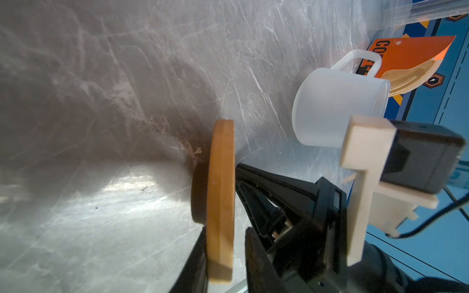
| the translucent white jug lateral side vs the fingertips | Right. |
| remaining end effector advance to the translucent white jug | 5.1 in. |
| the translucent white jug vertical offset from gripper line, end-effector frame | 2.0 in up. |
